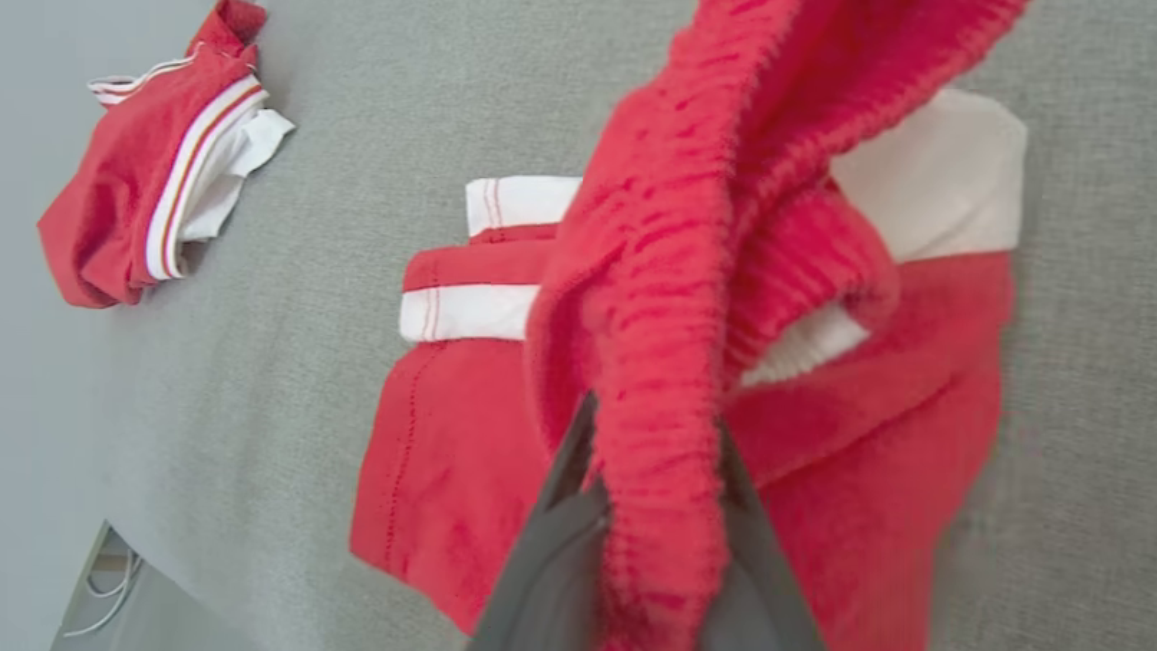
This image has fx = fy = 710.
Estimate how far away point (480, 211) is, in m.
0.26
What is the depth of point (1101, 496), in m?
0.15
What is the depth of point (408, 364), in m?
0.25
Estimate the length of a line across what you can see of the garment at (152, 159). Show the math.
True size ≈ 22.8 cm
Edges: (60, 290), (259, 9)
Apparent size = sqrt((259 - 60)^2 + (290 - 9)^2) = 344 px
